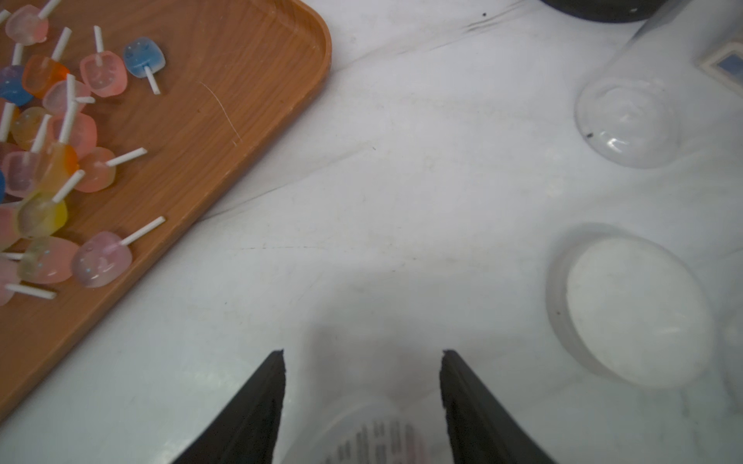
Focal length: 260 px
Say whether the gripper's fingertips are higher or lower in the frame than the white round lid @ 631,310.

The gripper's fingertips are lower in the frame.

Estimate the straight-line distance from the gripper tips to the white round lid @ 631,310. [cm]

About 11.0 cm from the white round lid @ 631,310.

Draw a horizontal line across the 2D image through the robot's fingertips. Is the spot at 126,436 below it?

Yes.

